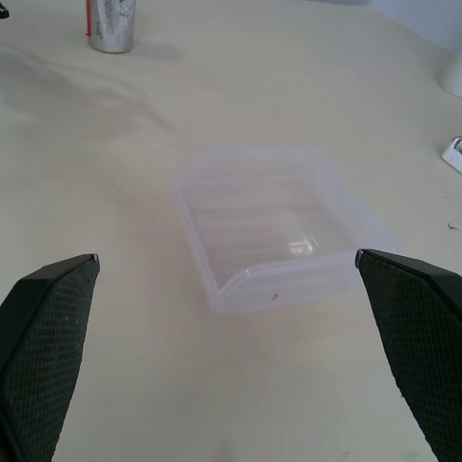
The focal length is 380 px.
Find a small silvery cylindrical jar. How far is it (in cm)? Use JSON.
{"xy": [111, 18], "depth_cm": 41.8}
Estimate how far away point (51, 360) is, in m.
0.070
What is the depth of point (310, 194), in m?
0.325
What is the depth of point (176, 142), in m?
0.348
